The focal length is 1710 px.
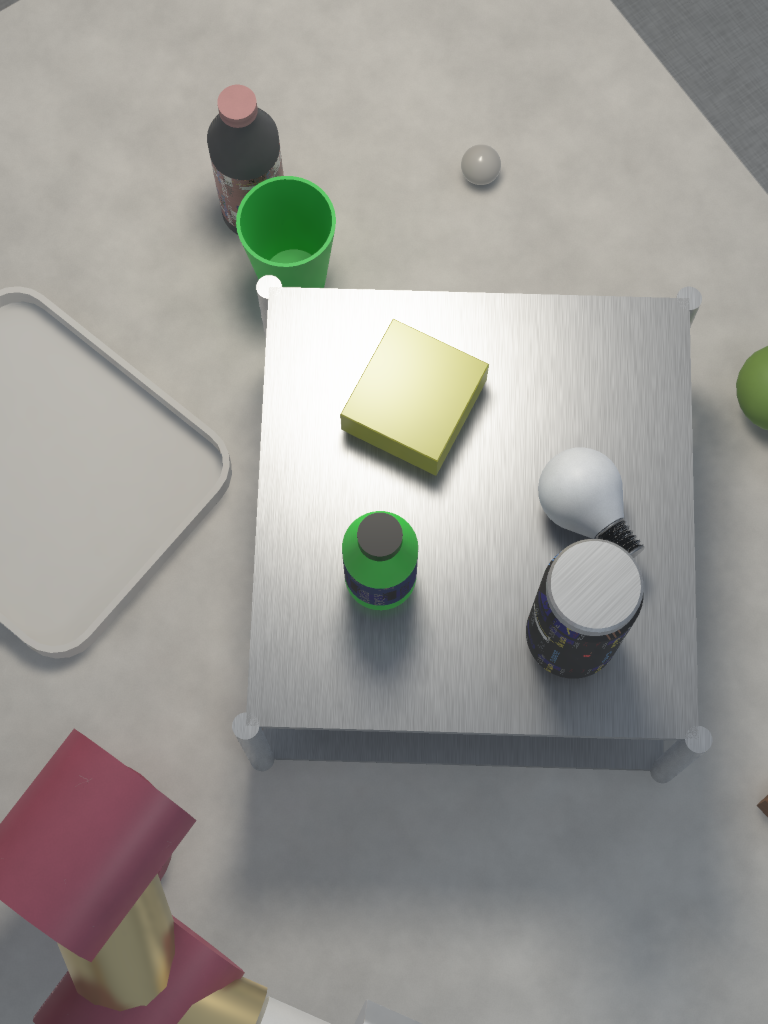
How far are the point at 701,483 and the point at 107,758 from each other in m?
0.66

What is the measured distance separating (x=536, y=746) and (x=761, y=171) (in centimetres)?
139.4

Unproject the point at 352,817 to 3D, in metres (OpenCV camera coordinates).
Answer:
(-0.025, 0.240, 1.343)

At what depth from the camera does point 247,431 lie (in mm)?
1433

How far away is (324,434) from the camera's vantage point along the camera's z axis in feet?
4.12

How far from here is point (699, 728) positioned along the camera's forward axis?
1196 mm

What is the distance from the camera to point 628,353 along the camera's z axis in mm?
1274

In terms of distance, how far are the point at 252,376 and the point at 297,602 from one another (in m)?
0.29

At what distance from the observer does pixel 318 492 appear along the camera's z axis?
4.082 ft

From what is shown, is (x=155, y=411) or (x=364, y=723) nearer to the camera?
(x=364, y=723)

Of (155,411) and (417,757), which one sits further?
(155,411)

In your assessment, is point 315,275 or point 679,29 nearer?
point 315,275

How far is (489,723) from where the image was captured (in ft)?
3.93

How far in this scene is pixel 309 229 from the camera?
4.714 feet

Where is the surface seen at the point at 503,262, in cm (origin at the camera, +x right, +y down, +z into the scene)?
(10.3, -21.5, 147.5)

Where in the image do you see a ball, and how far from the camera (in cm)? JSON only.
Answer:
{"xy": [480, 164], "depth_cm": 146.5}

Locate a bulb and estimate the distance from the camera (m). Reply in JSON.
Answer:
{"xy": [587, 497], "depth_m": 1.184}

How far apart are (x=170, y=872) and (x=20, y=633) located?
0.22 metres

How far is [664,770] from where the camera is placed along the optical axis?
1.30 m
